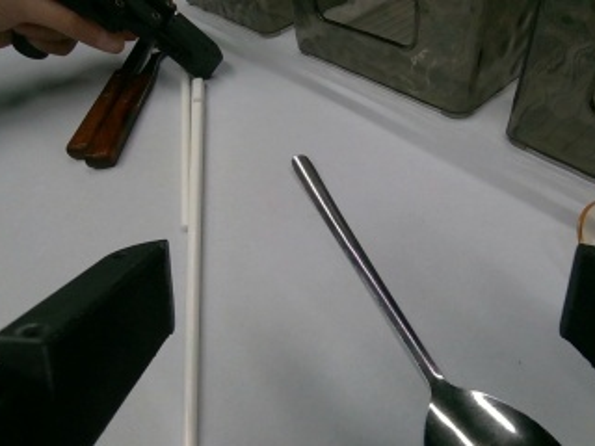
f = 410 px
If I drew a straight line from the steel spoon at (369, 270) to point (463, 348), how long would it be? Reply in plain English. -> Between the steel spoon at (369, 270) and point (463, 348), the distance is 4.7 cm.
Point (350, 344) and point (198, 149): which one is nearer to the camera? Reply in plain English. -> Point (350, 344) and point (198, 149) differ in depth, and the closer of them is point (350, 344).
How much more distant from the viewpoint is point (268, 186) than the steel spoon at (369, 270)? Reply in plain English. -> Depth-wise, point (268, 186) exceeds the steel spoon at (369, 270) by 4.5 cm.
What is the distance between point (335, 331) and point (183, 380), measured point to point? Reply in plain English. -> Measured in 3D, the distance from point (335, 331) to point (183, 380) is 5.8 cm.
